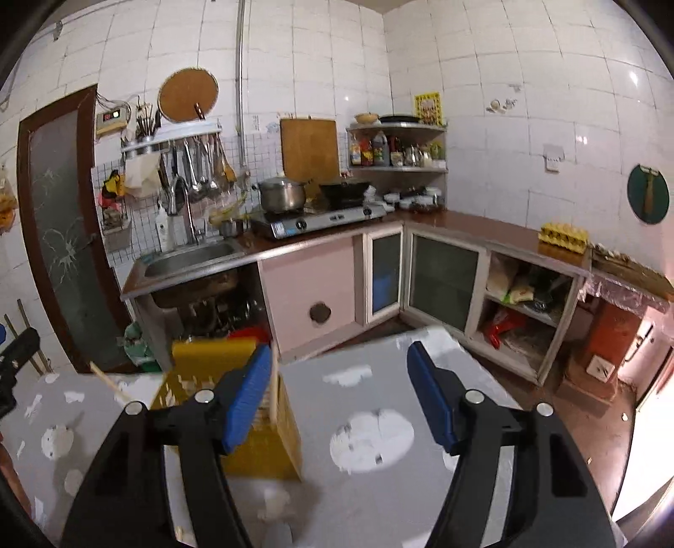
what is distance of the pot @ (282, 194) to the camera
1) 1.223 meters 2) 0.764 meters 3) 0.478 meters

1)

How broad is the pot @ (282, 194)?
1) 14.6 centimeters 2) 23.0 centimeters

2)

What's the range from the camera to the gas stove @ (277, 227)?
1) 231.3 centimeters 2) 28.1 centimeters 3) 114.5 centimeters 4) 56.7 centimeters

3)

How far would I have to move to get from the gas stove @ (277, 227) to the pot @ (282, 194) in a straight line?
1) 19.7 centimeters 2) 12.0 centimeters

1)

